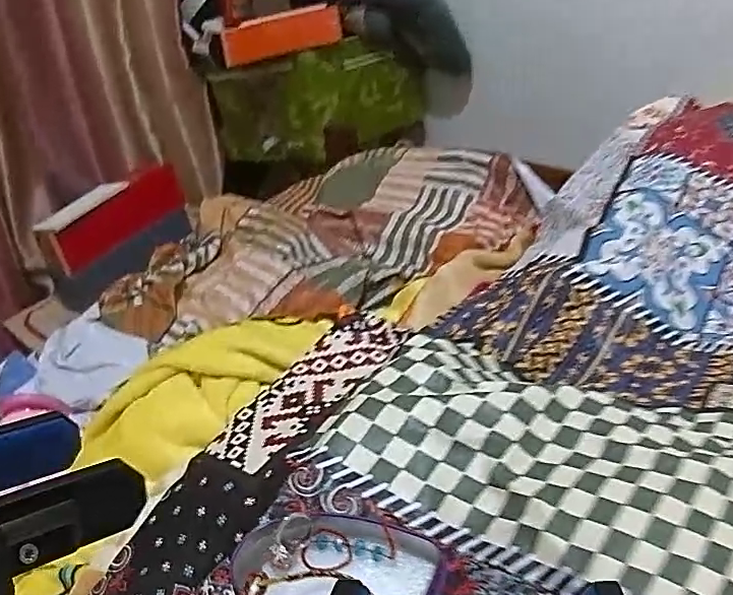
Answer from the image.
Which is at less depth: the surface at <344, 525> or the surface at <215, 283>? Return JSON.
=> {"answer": "surface at <344, 525>"}
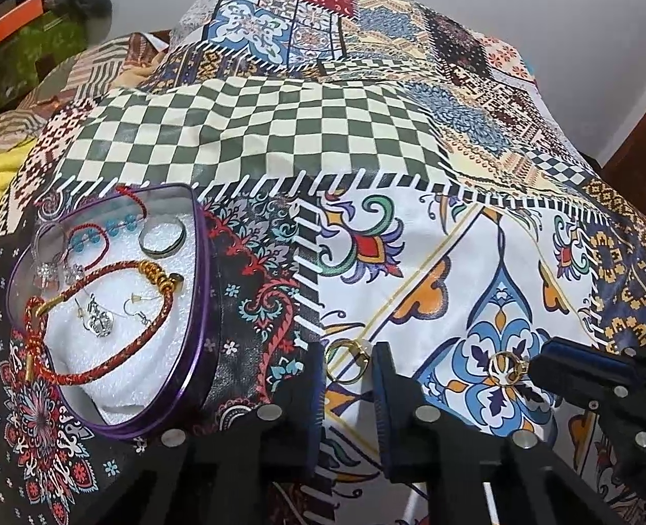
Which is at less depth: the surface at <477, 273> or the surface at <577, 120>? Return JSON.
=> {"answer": "surface at <477, 273>"}
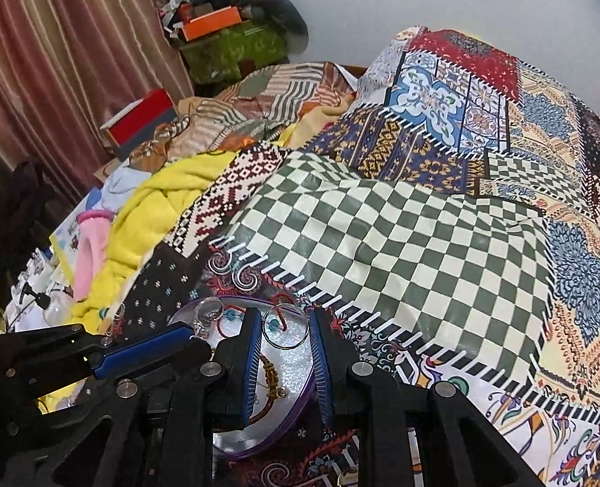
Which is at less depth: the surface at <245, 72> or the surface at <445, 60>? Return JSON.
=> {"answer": "surface at <445, 60>"}
